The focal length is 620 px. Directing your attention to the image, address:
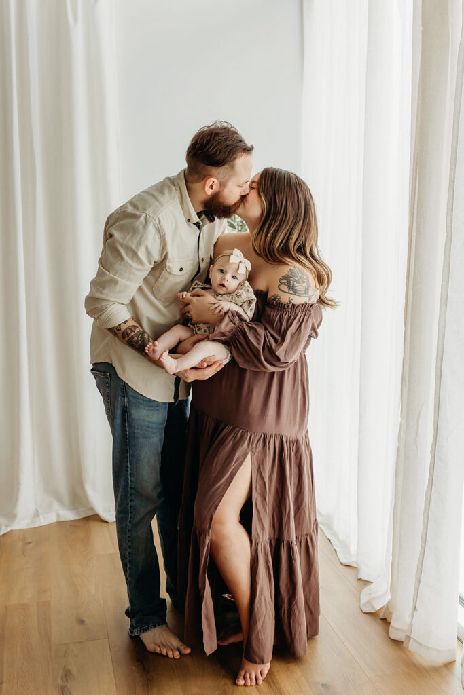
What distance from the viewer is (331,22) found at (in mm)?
2697

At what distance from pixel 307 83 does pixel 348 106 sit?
0.55 m

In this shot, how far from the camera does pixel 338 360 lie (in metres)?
2.80

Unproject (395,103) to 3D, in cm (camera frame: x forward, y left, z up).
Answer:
(214, -56, 84)

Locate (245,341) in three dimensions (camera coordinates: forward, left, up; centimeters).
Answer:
(181, -4, 2)

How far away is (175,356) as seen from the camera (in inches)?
73.5

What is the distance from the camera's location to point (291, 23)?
308 cm

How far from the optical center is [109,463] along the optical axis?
10.1ft

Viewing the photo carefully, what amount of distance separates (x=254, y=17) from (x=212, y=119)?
540mm

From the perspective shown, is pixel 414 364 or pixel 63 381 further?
pixel 63 381

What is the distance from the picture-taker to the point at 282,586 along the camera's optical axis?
1.92 m

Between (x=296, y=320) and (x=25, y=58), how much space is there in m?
1.85

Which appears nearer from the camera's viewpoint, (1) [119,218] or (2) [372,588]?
(1) [119,218]

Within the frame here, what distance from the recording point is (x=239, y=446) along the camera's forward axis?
6.20 feet

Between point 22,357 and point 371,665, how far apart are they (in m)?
1.93

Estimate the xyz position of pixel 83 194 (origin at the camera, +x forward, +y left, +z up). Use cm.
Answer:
(284, 68, 70)

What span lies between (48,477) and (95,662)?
1.24 metres

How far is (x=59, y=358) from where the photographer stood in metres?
2.99

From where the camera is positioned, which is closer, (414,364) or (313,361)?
(414,364)

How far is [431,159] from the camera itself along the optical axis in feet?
5.89

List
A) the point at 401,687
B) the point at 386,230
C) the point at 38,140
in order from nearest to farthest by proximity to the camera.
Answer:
the point at 401,687, the point at 386,230, the point at 38,140

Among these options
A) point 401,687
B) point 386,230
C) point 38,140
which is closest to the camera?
point 401,687

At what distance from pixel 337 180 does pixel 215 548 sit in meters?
1.64
